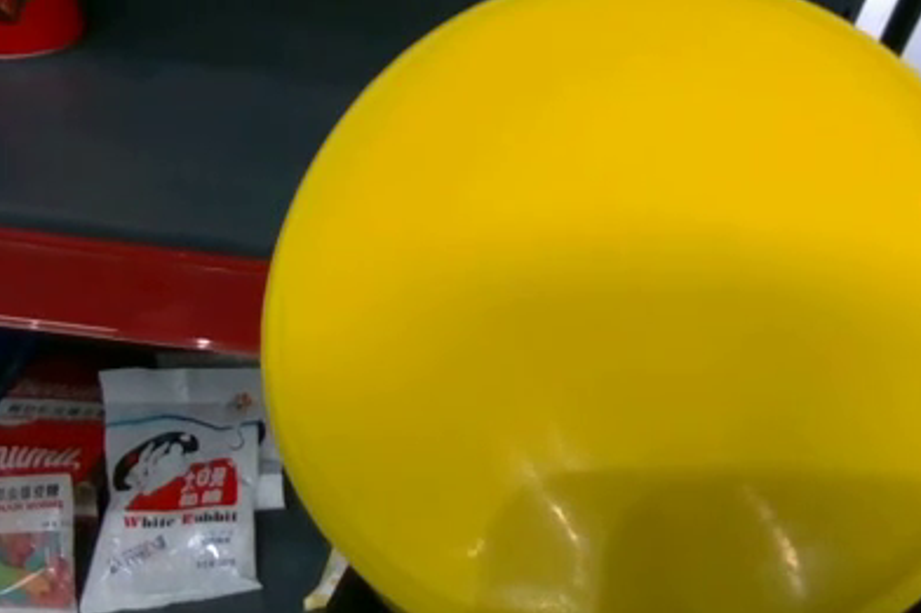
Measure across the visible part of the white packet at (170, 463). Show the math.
Actual span ≈ 20.9 cm
Edges: (170, 372), (170, 602)
Span in pixels = 602 − 372 = 230 px
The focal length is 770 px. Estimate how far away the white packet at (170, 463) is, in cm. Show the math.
Depth = focal length × actual span / span in pixels = 770 × 20.9 / 230 = 70.0 cm
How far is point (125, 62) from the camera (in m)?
0.389
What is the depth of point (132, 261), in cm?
30.5
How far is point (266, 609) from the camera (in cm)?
64.9
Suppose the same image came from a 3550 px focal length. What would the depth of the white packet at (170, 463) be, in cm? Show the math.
Depth = focal length × actual span / span in pixels = 3550 × 20.9 / 230 = 322.6 cm
